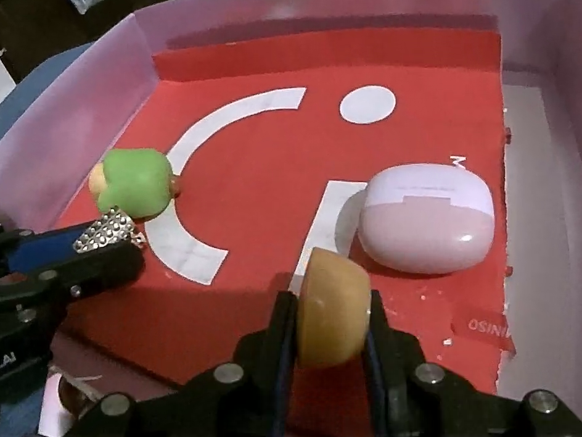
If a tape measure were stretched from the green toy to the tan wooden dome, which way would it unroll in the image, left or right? right
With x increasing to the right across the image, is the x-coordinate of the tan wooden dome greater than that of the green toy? yes
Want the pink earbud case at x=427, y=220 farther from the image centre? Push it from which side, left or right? left
